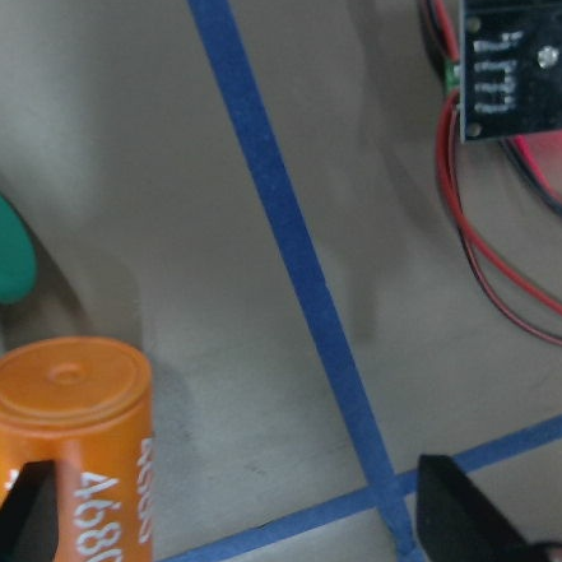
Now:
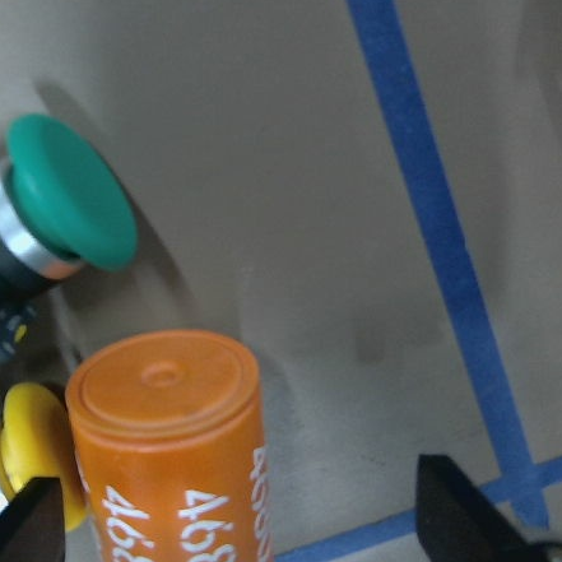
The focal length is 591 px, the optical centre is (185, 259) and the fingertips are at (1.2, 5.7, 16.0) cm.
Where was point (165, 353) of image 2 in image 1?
[69, 356]
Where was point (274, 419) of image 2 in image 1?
[167, 433]
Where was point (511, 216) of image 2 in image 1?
[362, 259]
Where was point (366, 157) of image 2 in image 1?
[238, 208]
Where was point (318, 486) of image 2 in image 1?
[207, 493]
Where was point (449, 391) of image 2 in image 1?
[318, 409]
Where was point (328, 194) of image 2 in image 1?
[207, 238]
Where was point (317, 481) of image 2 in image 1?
[206, 488]
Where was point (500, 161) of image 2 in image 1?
[350, 214]
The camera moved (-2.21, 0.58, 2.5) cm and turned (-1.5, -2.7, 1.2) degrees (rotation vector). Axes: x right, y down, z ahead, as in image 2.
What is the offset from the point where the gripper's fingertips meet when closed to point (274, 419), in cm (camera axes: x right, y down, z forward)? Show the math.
Match in image 1: (167, 433)
Lens distortion: small
Corrected for the turn = (167, 433) rotated by (1.5, 2.7, -1.2) degrees = (198, 416)
Parallax in x = 198 - 274 = -76 px
Pixels from centre = 198 - 185 = 13 px
Depth = (focal length * move right - pixels from centre * move ahead) / parallax = (591 * (-2.21) - 13 * 2.5) / (-76) = (-1306.11 - 32.5) / (-76) = -1338.61 / (-76) = 17.6 cm
Right of the camera = (x - centre x) * depth / focal length = (274 - 185) * 17.6 / 591 = 2.7 cm
Down from the camera = (y - centre y) * depth / focal length = (419 - 259) * 17.6 / 591 = 4.8 cm
Offset = (right, down, depth) - fingertips = (2.7, 4.8, 17.6) - (1.2, 5.7, 16.0) = (1.5, -0.9, 1.6) cm
Between the fingers? no
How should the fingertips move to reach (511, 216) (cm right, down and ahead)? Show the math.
Match in image 1: (362, 259)
Lens distortion: small
Corrected for the turn = (362, 259) rotated by (1.5, 2.7, -1.2) degrees = (393, 239)
Parallax in x = 393 - 511 = -118 px
Pixels from centre = 393 - 185 = 208 px
Depth = (focal length * move right - pixels from centre * move ahead) / parallax = (591 * (-2.21) - 208 * 2.5) / (-118) = (-1306.11 - 520) / (-118) = -1826.11 / (-118) = 15.5 cm
Right of the camera = (x - centre x) * depth / focal length = (511 - 185) * 15.5 / 591 = 8.5 cm
Down from the camera = (y - centre y) * depth / focal length = (216 - 259) * 15.5 / 591 = -1.1 cm
Offset = (right, down, depth) - fingertips = (8.5, -1.1, 15.5) - (1.2, 5.7, 16.0) = (7.3, -6.8, -0.5) cm
Between the fingers? no
